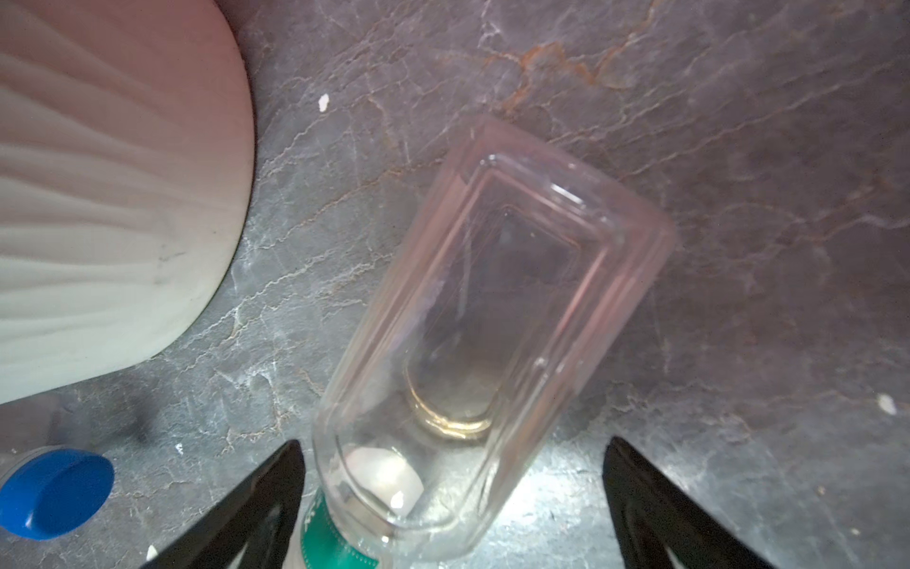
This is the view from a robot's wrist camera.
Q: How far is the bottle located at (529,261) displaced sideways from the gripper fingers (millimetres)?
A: 33 right
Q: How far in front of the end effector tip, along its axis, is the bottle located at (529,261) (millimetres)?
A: 52
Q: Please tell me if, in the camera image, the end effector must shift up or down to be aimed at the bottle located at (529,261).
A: up
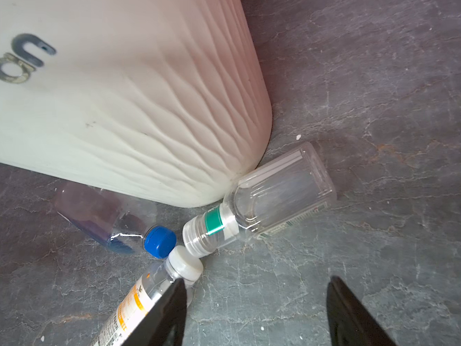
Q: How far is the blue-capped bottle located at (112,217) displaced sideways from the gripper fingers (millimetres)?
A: 158 left
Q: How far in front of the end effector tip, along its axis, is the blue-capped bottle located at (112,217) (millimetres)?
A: 150
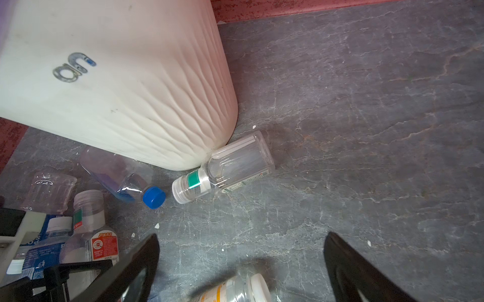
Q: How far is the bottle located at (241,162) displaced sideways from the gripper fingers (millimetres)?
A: 5 right
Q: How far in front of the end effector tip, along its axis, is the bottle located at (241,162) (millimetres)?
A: 146
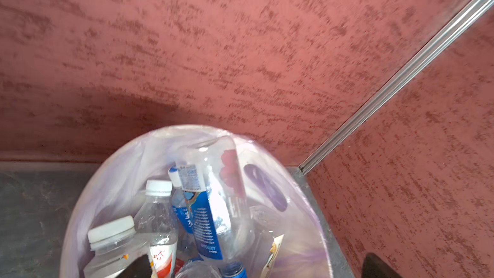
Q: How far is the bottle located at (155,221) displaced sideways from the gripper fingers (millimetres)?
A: 127 left
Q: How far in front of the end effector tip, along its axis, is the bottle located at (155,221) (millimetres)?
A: 147
